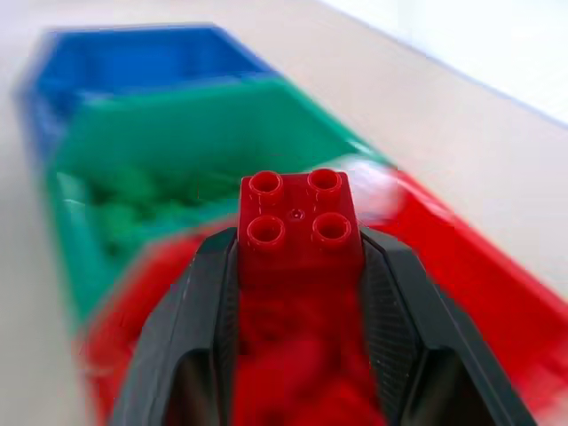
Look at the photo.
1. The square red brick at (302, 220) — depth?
Around 9.0cm.
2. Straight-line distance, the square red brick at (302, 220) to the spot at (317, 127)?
Around 15.1cm.
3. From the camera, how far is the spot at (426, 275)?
Around 6.9cm.
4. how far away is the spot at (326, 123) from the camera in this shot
Around 22.1cm.
